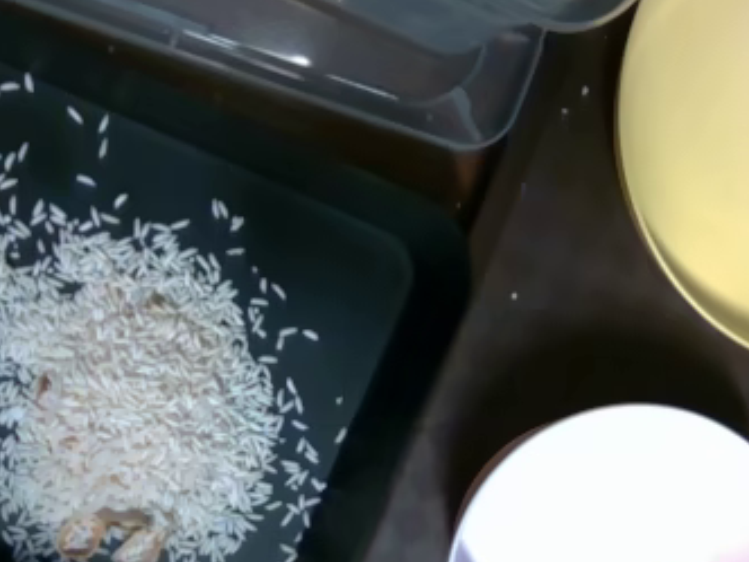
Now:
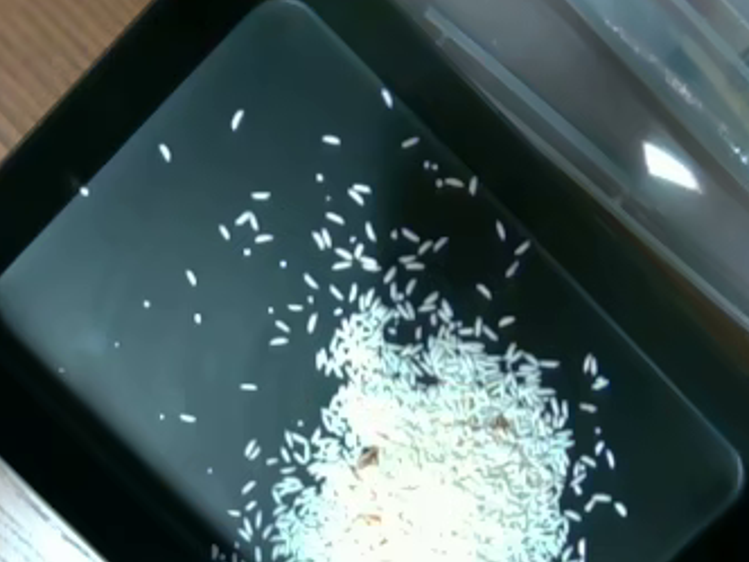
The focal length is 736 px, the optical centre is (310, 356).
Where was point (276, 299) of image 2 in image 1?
out of view
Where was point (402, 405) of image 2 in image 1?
[54, 321]
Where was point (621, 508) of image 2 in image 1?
[311, 334]
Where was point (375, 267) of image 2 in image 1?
out of view
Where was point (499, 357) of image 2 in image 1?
[129, 238]
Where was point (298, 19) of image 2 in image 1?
out of view
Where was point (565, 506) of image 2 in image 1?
[257, 354]
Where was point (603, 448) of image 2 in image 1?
[267, 284]
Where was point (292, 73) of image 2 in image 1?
out of view
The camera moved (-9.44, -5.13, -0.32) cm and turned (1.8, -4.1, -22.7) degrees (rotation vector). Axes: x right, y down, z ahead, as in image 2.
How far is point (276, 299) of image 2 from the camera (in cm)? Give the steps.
Match in image 1: out of view, so can't triangulate
Depth by eye ≈ 26.6 cm
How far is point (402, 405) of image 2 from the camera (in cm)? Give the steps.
Match in image 1: (54, 321)
Lens distortion: small
Without the rotation = (54, 321) rotated by (-1.8, 4.1, 22.7) degrees = (139, 260)
Disparity in x = 139 − 402 = -263 px
Pixels from centre = 139 − 310 = -171 px
Depth = (focal length × move right − pixels from centre × move ahead) / disparity = (736 × (-9.44) − (-171) × (-0.32)) / (-263) = (-6947.84 − 54.72) / (-263) = -7002.56 / (-263) = 26.6 cm
